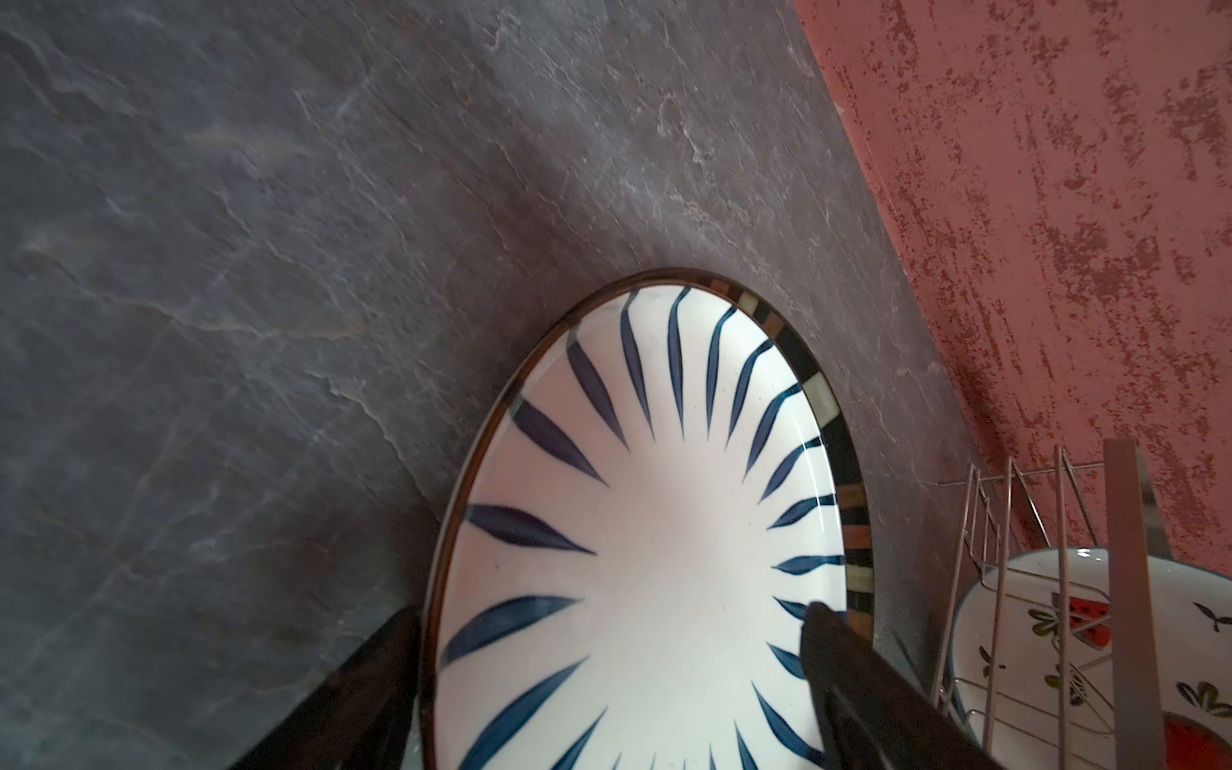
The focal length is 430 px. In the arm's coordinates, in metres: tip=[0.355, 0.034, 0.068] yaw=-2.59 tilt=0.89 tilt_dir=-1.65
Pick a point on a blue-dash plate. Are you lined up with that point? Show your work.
Blue-dash plate: at (656, 509)
Going straight down, the gripper lands at: (542, 603)
Offset right in the image ≈ 0.047 m
Offset up in the image ≈ 0.021 m
Image right, in the arm's axes = (cos(yaw), sin(yaw)) = (cos(-2.59), sin(-2.59)) = (-0.852, -0.524)
Image up, in the arm's axes = (-sin(yaw), cos(yaw)) = (0.524, -0.852)
Move = offset right × image right + offset up × image up = 0.047 × (-0.852, -0.524) + 0.021 × (0.524, -0.852) = (-0.029, -0.043) m
Target = tip + move = (0.355, 0.034) + (-0.029, -0.043) = (0.326, -0.009) m
Distance to move = √((-0.029)² + (-0.043)²) = 0.052 m
Lined up (within 0.02 m)? 0.052 ≥ 0.02, so no
